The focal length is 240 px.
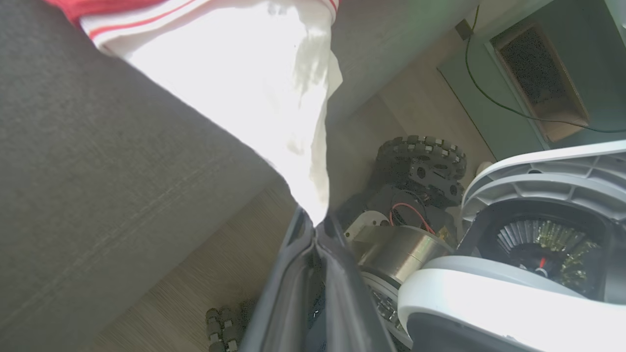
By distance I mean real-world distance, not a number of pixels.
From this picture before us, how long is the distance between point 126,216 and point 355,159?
0.610 metres

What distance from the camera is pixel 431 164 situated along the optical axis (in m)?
0.556

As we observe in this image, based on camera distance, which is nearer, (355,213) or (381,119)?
(355,213)

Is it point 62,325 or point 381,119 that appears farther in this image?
point 381,119

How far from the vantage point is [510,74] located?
2.520 ft

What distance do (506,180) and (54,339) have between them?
358 millimetres

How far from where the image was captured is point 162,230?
0.522 ft

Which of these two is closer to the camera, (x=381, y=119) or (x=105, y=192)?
(x=105, y=192)

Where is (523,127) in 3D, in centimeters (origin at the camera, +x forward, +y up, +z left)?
(85.9, 18.0, -77.7)

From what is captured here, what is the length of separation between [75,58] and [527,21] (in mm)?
961

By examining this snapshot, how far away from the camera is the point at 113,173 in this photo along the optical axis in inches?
5.40

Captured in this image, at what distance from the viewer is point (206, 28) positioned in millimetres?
139

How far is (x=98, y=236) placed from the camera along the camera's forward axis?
0.137 metres

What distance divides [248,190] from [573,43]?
95.7cm

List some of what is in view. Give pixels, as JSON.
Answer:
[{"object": "white sleeve", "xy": [245, 88]}]

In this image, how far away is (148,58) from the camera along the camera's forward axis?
13.2 centimetres

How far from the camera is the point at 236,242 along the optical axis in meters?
0.517

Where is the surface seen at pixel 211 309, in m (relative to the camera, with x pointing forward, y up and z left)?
(0.471, -0.263, 0.199)
